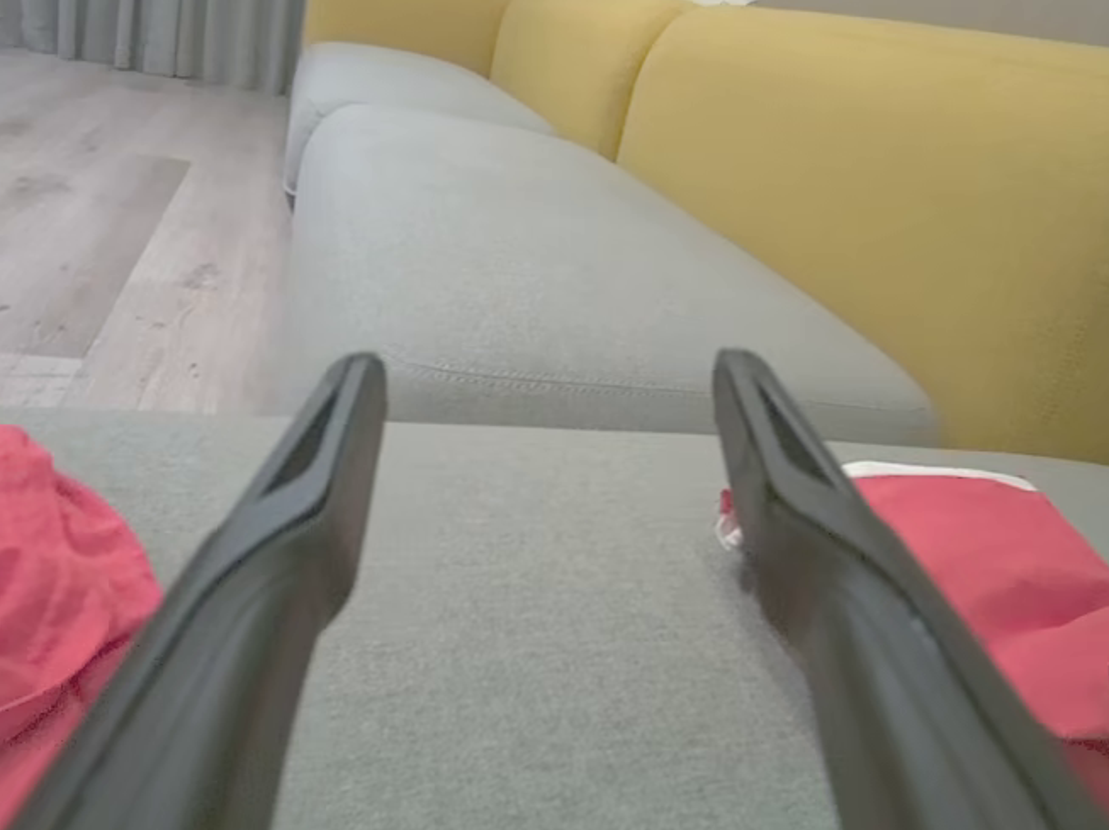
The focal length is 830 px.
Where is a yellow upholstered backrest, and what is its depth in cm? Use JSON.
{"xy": [1060, 213], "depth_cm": 73.2}
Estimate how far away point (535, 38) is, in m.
2.286
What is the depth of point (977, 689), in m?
0.065
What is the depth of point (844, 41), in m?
1.104
